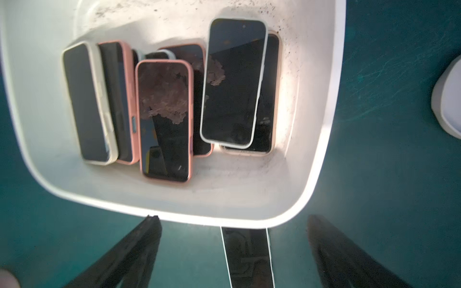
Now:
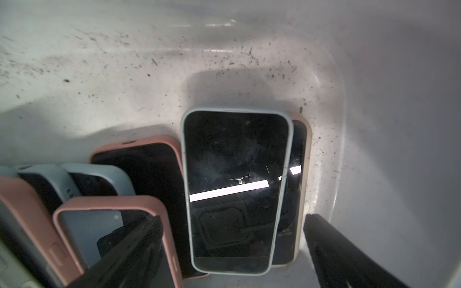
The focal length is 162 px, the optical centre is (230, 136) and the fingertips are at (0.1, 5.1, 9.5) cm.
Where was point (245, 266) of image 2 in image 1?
[235, 138]
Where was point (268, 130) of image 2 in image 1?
[254, 31]
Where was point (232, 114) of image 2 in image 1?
[236, 21]
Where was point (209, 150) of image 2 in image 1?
[222, 41]
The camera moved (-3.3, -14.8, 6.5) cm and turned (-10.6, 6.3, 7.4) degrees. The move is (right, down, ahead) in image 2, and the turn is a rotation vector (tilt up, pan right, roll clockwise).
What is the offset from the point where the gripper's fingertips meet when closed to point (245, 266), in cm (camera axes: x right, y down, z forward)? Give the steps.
In image 1: (235, 138)
Lens distortion: small
With the camera's turn undone = (235, 138) rotated by (10.6, -6.3, -7.4) degrees = (215, 108)
Shift in y = 108 - 266 = -158 px
Pixels from centre = 108 - 136 = -28 px
Depth = (focal length · move down - pixels from centre · move ahead) / shift = (162 · (-14.8) - (-28) · 6.5) / (-158) = (-2397.6 - (-182)) / (-158) = -2215.6 / (-158) = 14.0 cm
Right of the camera ≈ 1.3 cm
Down from the camera ≈ 10.5 cm
From the fingertips = (right, down, depth) - fingertips = (1.3, 10.5, 14.0) - (0.1, 5.1, 9.5) = (1.2, 5.4, 4.5) cm
Between the fingers? no
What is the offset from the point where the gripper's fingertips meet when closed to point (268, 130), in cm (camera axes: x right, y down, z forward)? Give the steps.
In image 1: (254, 31)
Lens distortion: small, but non-square pixels can throw off triangulation
Depth by eye ≈ 10.4 cm
Right of the camera = (x - centre x) · depth / focal length = (268 - 230) · 10.4 / 162 = 2.4 cm
Down from the camera = (y - centre y) · depth / focal length = (130 - 136) · 10.4 / 162 = -0.4 cm
From the fingertips = (right, down, depth) - fingertips = (2.4, -0.4, 10.4) - (0.1, 5.1, 9.5) = (2.3, -5.5, 0.9) cm
Between the fingers? no
